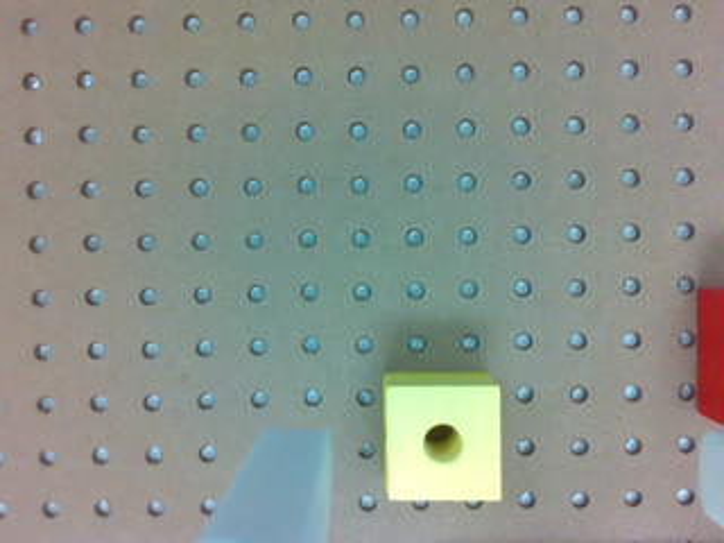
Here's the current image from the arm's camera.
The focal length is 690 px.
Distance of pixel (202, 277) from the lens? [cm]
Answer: 32.8 centimeters from the camera.
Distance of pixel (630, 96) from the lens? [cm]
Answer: 32.5 centimeters from the camera.
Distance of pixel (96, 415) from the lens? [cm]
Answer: 33.1 centimeters from the camera.
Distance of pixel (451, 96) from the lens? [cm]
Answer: 32.5 centimeters from the camera.
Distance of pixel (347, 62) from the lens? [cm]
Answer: 32.4 centimeters from the camera.
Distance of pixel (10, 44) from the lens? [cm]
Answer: 32.5 centimeters from the camera.
